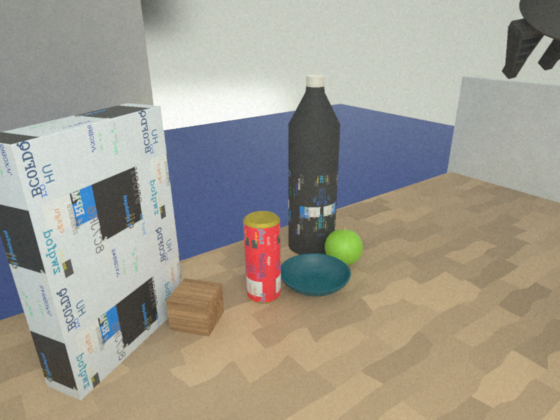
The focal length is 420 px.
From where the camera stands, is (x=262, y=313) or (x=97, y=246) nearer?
(x=97, y=246)

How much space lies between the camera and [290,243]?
785 millimetres

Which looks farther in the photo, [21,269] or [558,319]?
[558,319]

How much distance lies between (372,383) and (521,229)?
556mm

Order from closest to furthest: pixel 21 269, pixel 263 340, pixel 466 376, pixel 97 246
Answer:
1. pixel 21 269
2. pixel 97 246
3. pixel 466 376
4. pixel 263 340

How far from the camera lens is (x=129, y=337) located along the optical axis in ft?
1.763

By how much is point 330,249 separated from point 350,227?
174 millimetres

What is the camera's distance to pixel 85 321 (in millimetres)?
465

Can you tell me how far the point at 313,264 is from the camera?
719 mm

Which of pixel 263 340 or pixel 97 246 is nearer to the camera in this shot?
pixel 97 246

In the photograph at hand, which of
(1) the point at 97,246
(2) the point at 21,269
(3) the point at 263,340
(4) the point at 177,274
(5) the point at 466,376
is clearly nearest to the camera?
(2) the point at 21,269

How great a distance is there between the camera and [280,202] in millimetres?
2970

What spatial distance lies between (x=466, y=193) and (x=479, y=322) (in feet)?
1.711

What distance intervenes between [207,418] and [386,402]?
0.198 metres

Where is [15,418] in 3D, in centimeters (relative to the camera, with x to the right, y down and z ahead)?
(-28.7, 22.6, 45.6)

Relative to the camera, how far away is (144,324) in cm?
56.1

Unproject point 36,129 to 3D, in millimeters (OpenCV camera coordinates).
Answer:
(-236, -78, 408)

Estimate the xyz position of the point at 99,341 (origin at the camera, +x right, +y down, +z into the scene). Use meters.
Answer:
(-0.209, 0.153, 0.489)

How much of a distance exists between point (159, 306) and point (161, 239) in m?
0.098

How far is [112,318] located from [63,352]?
6.5 cm

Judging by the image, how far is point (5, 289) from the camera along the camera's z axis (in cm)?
202.0

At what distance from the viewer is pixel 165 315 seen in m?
0.602

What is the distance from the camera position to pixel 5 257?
2.294 m
